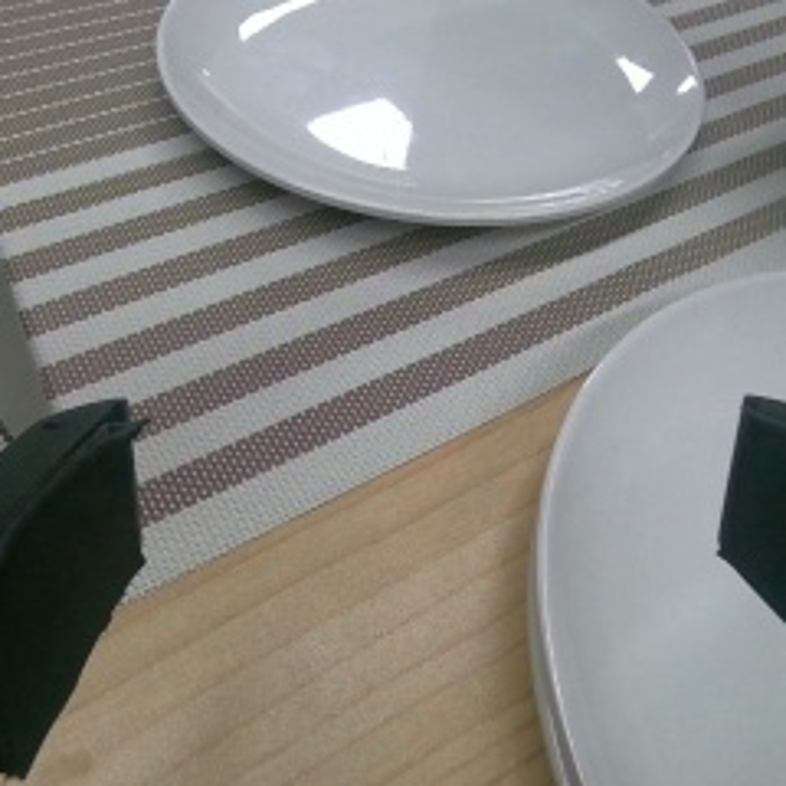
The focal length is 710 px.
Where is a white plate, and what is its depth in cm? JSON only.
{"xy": [424, 109], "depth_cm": 26.1}
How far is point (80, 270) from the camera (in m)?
0.21
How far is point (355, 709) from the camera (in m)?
0.14
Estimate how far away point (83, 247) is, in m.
0.21
